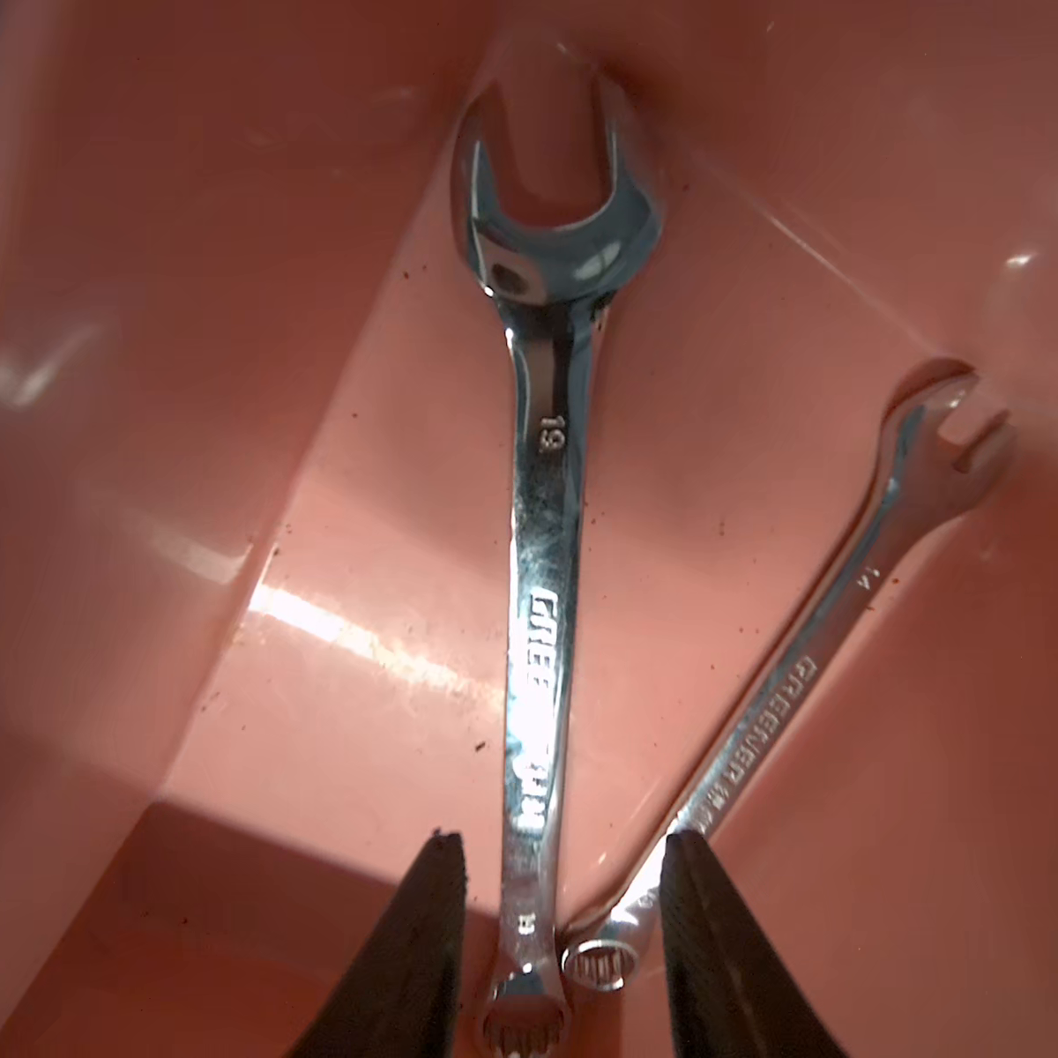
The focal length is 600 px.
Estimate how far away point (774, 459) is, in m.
0.13
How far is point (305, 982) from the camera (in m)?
0.16
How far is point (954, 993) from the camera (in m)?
0.11
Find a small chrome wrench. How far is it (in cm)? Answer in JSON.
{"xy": [936, 479], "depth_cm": 13.2}
